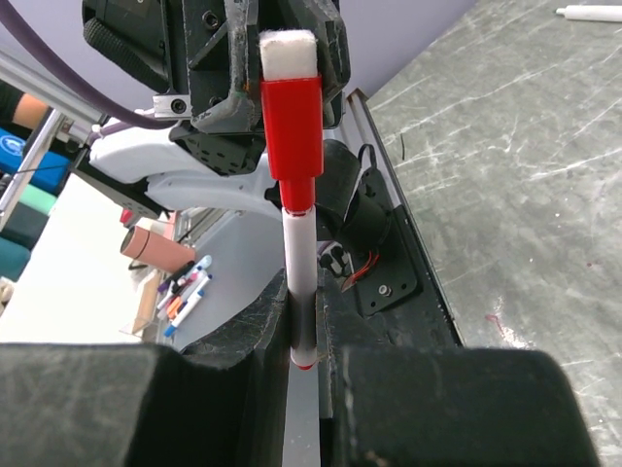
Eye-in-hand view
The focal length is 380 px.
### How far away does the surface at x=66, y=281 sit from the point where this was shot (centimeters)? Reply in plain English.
Relative to the camera, the surface at x=66, y=281 sits at a depth of 215.1 cm.

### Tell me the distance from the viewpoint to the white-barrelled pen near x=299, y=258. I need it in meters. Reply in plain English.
Along the camera's viewing axis, the white-barrelled pen near x=299, y=258 is 0.107 m out.

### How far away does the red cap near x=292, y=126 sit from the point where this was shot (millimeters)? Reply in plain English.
Seen from the camera, the red cap near x=292, y=126 lies at a depth of 82 mm.

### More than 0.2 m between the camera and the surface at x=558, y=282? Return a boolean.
true

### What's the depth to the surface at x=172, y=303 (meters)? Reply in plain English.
Seen from the camera, the surface at x=172, y=303 lies at a depth of 0.745 m.

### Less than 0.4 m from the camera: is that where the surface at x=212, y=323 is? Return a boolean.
false

